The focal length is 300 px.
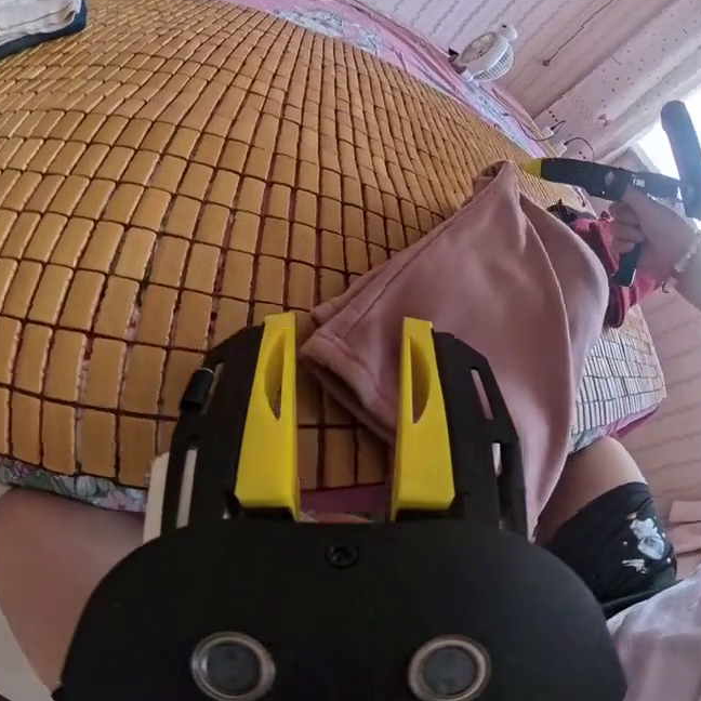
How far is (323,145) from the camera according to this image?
36.7 cm

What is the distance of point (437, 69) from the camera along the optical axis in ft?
3.00

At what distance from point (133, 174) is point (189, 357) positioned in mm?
201

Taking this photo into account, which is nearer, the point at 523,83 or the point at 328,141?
the point at 328,141

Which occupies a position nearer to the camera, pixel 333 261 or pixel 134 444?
pixel 134 444

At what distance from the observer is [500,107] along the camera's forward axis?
1.18 meters

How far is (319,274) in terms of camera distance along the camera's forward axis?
0.964ft

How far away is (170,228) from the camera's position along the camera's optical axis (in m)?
0.23

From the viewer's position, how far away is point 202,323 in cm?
22.5

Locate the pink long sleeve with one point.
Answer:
(479, 304)

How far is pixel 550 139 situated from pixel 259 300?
2.06 metres

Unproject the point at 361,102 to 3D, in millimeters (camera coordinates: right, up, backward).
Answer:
(22, 499, -486)

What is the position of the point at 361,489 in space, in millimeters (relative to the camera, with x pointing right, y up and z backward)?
(10, -121, -252)

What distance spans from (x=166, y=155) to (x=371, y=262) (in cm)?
26.2

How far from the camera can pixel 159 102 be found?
261 mm

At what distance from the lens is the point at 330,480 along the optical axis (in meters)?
0.24

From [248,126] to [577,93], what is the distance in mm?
3060

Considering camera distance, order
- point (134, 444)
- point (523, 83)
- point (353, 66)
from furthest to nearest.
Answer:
point (523, 83) > point (353, 66) > point (134, 444)
